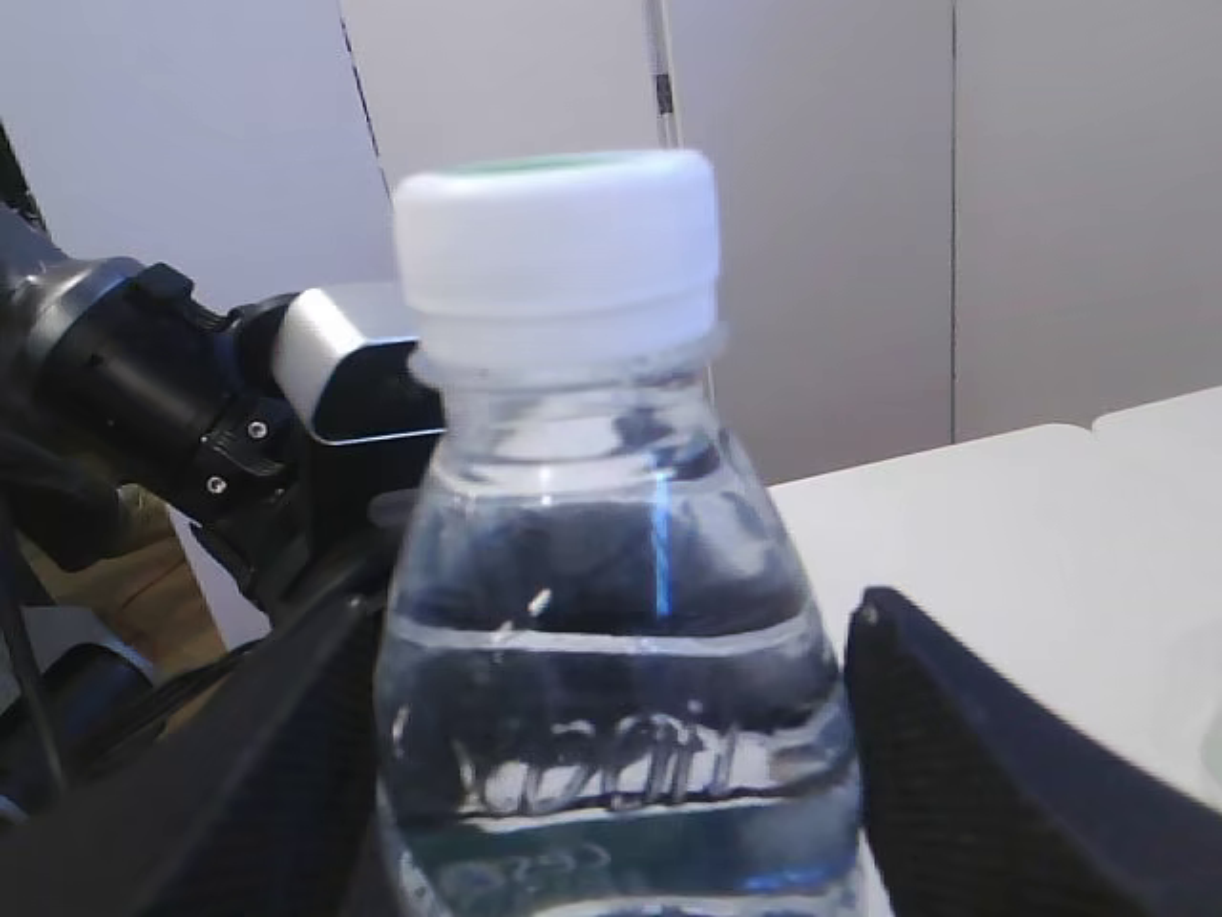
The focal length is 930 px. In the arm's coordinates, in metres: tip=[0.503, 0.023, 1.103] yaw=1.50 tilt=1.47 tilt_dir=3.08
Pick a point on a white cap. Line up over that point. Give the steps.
White cap: pixel (558, 234)
Where the gripper would land: (605, 619)
Offset right in the picture ≈ 0.001 m
Offset up in the picture ≈ -0.001 m
Picture right, in the arm's axes = (cos(yaw), sin(yaw)) = (cos(1.50), sin(1.50)) = (0.071, 0.997)
Picture up, in the arm's axes = (-sin(yaw), cos(yaw)) = (-0.997, 0.071)
Move = offset right × picture right + offset up × picture up = 0.001 × (0.071, 0.997) + (-0.001) × (-0.997, 0.071) = (0.001, 0.001) m
Target = tip + move = (0.503, 0.023) + (0.001, 0.001) = (0.504, 0.024) m
Length of the move = √(0.001² + 0.001²) = 0.001 m
Lined up to begin with (within 0.02 m)? 0.001 < 0.02, so yes
